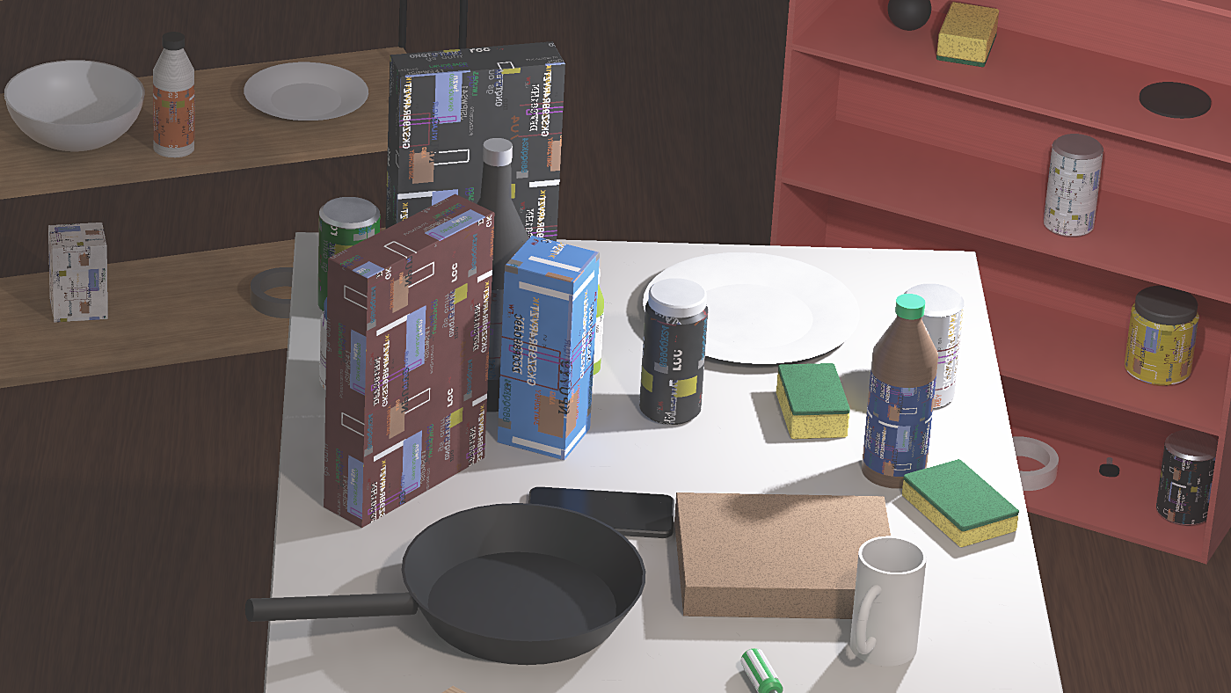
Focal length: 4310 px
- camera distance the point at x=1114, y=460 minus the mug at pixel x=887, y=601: 5.7 feet
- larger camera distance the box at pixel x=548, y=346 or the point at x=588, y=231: the point at x=588, y=231
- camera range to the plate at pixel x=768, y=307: 15.6 feet
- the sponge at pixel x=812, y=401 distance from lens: 14.9 feet
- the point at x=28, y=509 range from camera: 18.6 feet
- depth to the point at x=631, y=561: 14.0 feet
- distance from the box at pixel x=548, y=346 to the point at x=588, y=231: 6.4 feet
